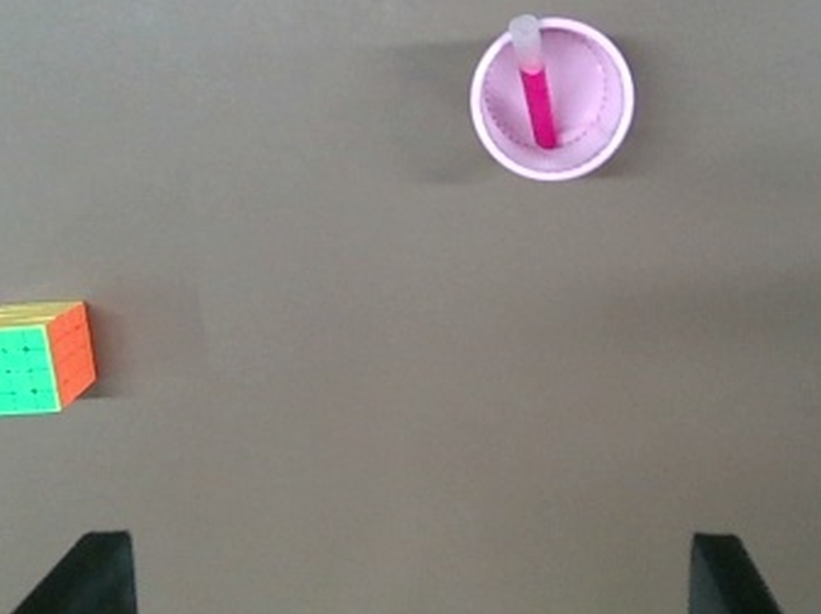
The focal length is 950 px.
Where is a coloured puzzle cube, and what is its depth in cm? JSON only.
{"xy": [30, 361], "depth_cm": 60.9}
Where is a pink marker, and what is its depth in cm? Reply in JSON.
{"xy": [522, 30], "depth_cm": 50.5}
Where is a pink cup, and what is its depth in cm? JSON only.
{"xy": [588, 69], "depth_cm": 59.2}
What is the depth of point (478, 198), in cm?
63.5
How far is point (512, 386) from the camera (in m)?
0.66
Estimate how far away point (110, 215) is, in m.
0.65
